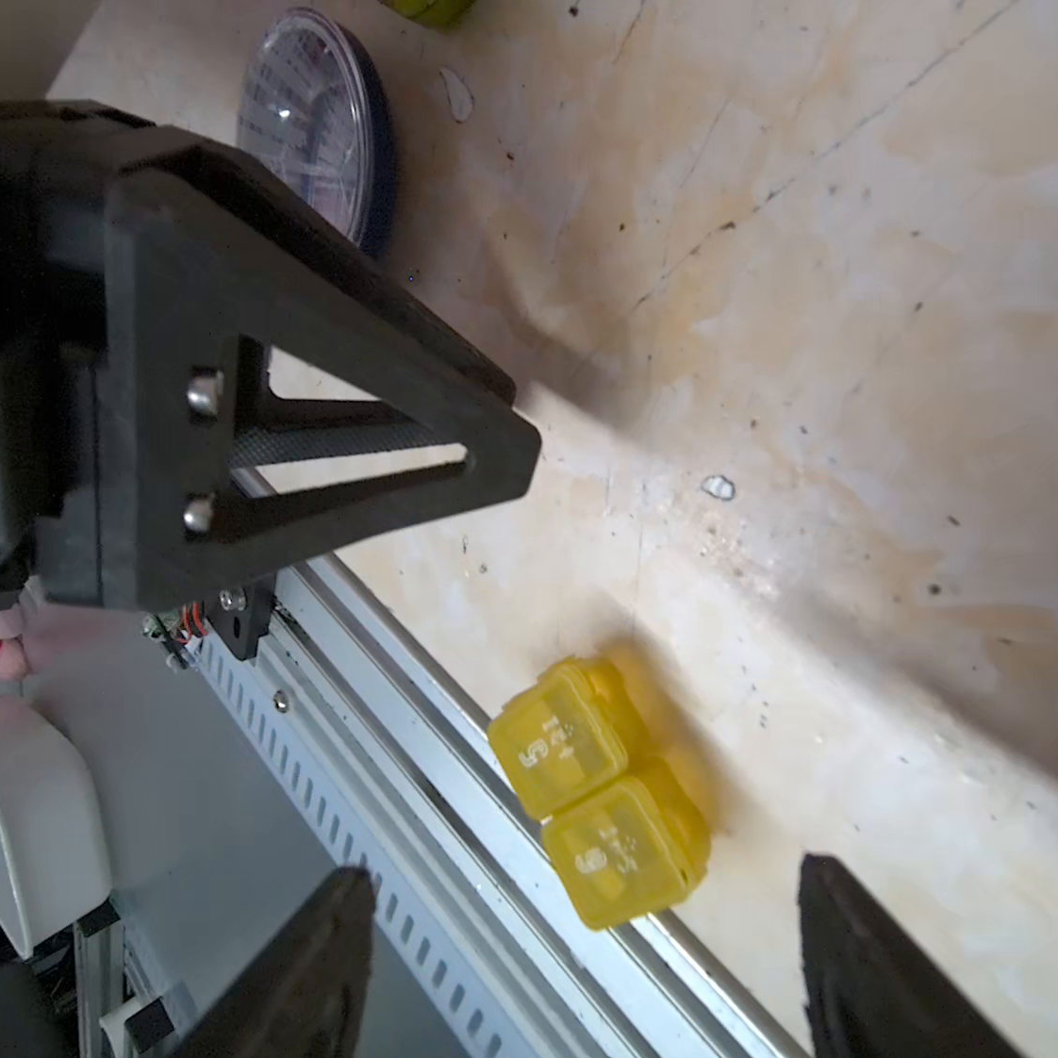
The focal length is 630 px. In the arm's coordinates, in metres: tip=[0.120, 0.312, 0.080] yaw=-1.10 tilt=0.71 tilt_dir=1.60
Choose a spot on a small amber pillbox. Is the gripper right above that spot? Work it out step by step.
Small amber pillbox: at (598, 793)
Spot straight below the gripper: (766, 738)
Error right in the image ≈ -0.032 m
Error up in the image ≈ -0.015 m
Image right, in the arm's axes = (cos(yaw), sin(yaw)) = (cos(-1.10), sin(-1.10)) = (0.454, -0.891)
Image up, in the arm's axes = (-sin(yaw), cos(yaw)) = (0.891, 0.454)
Move = error right × image right + error up × image up = -0.032 × (0.454, -0.891) + (-0.015) × (0.891, 0.454) = (-0.028, 0.022) m
Goal = tip + move = (0.120, 0.312) + (-0.028, 0.022) = (0.092, 0.334) m
Distance to move = √((-0.028)² + 0.022²) = 0.036 m
Lined up (within 0.02 m)? 0.036 ≥ 0.02, so no
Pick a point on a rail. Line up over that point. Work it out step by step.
Rail: at (451, 785)
Spot straight below the gripper: (766, 738)
Error right in the image ≈ -0.115 m
Error up in the image ≈ -0.052 m
Image right, in the arm's axes = (cos(yaw), sin(yaw)) = (cos(-1.10), sin(-1.10)) = (0.454, -0.891)
Image up, in the arm's axes = (-sin(yaw), cos(yaw)) = (0.891, 0.454)
Move = error right × image right + error up × image up = -0.115 × (0.454, -0.891) + (-0.052) × (0.891, 0.454) = (-0.099, 0.079) m
Goal = tip + move = (0.120, 0.312) + (-0.099, 0.079) = (0.021, 0.391) m
Distance to move = √((-0.099)² + 0.079²) = 0.127 m
Already lined up (within 0.02 m)? 0.127 ≥ 0.02, so no
